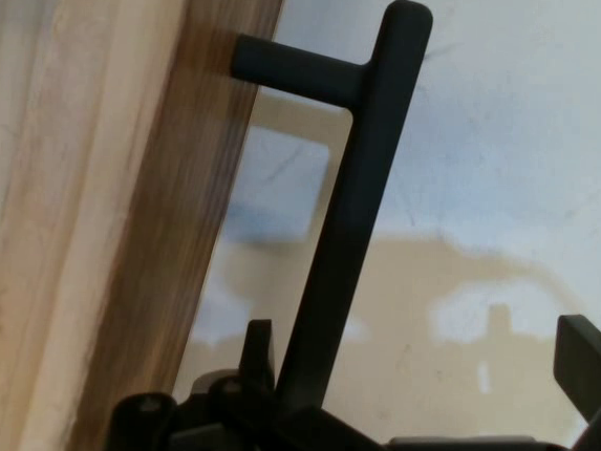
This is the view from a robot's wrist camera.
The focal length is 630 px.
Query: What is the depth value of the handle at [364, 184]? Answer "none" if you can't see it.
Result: Its depth is about 18 centimeters.
